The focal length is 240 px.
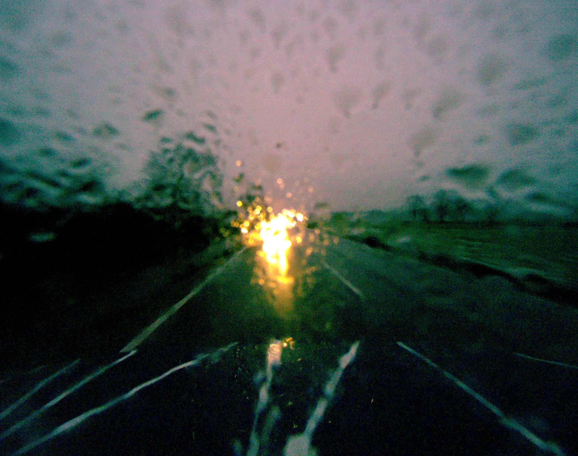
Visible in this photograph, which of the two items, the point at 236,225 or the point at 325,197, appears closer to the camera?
the point at 325,197

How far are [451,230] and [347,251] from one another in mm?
44037

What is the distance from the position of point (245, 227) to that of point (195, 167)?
24644 mm

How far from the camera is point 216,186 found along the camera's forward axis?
24951 mm

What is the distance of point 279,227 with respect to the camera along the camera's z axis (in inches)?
1183

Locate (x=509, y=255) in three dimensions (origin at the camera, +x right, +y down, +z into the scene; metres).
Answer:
(14.50, 1.81, 16.71)

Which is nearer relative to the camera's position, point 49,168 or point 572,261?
point 49,168

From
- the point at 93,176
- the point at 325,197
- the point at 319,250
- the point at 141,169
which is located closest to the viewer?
the point at 325,197

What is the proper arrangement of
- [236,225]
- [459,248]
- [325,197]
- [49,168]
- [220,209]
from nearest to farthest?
[325,197]
[49,168]
[459,248]
[220,209]
[236,225]

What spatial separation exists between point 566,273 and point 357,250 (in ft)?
29.3

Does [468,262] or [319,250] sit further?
[468,262]

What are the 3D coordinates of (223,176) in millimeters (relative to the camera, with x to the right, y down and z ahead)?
(-7041, -5360, 24471)

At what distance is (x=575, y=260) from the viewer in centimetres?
1478

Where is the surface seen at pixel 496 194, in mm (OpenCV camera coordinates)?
(1646, -270, 1992)

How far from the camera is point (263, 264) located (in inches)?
349

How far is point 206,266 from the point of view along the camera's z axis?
867 cm

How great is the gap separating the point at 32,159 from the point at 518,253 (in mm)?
26049

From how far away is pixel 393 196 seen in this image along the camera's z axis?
93.1 inches

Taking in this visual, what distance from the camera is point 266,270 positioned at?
7.80 m

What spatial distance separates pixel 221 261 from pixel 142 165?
18.5 meters

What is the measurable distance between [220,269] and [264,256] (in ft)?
9.33

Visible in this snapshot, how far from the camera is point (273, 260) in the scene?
9.51 metres

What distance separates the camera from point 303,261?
930 centimetres
